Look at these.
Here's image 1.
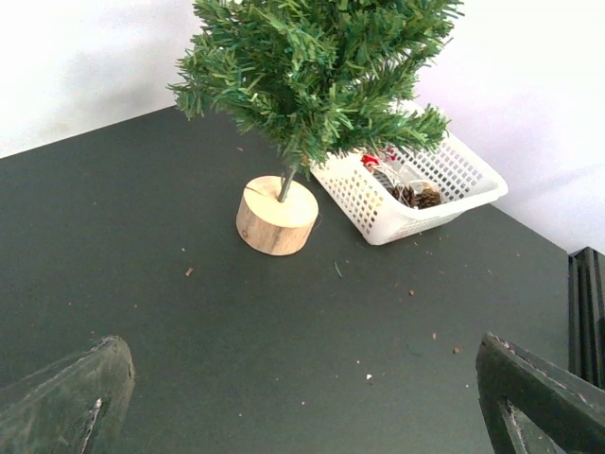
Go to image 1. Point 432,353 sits 43.7 centimetres from the camera.
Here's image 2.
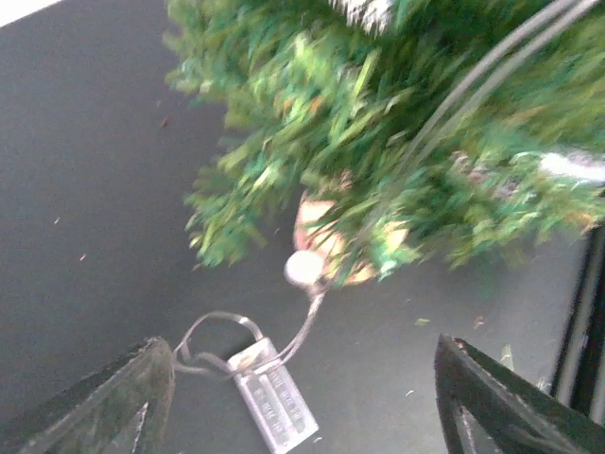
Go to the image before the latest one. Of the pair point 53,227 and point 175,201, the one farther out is point 175,201.
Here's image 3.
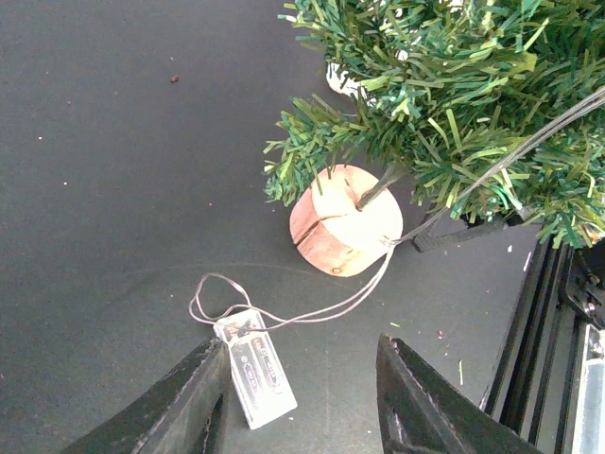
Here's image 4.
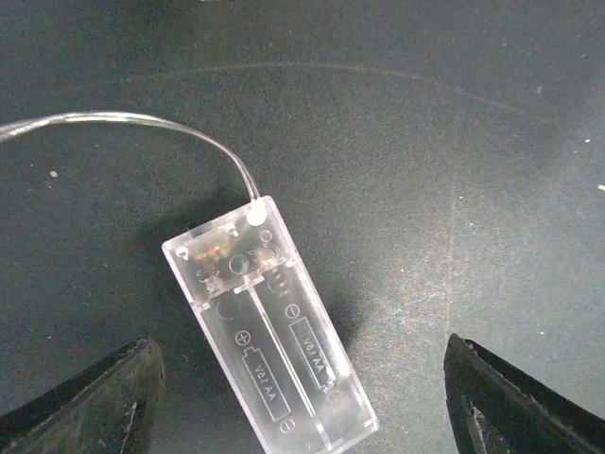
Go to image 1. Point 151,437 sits 29.1 centimetres from the camera.
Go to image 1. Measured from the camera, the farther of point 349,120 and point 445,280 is point 445,280.
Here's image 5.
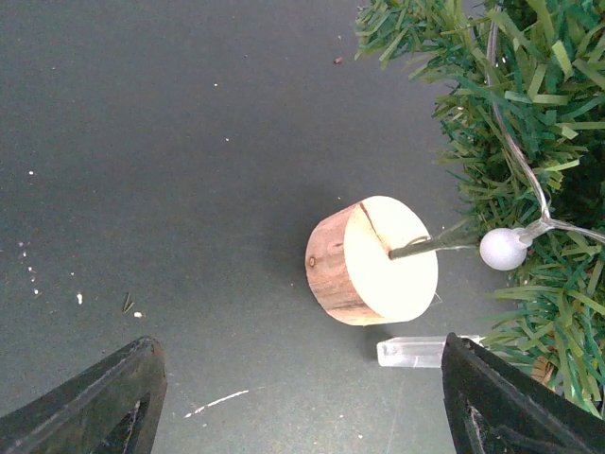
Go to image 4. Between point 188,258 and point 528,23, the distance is 15.3 centimetres.
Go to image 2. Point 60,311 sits 29.4 centimetres from the camera.
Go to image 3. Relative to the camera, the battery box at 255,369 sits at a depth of 25.6 centimetres.
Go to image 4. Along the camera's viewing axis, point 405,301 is 12.8 centimetres out.
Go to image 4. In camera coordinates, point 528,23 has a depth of 14.2 centimetres.
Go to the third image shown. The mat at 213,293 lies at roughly 28.8 centimetres from the camera.
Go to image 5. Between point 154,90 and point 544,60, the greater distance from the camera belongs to point 154,90.
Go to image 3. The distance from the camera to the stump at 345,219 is 31.4 centimetres.
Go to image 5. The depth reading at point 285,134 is 31.5 centimetres.
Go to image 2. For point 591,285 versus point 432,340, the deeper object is point 591,285.
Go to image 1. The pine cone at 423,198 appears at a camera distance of 60.0 centimetres.
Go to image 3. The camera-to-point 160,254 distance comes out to 28.6 centimetres.
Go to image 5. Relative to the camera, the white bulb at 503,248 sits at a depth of 13.0 centimetres.
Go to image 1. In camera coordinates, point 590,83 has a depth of 63.0 centimetres.
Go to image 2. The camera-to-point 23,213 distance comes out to 33.1 centimetres.
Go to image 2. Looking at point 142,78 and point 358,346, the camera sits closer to point 358,346.
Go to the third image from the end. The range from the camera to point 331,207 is 31.4 centimetres.
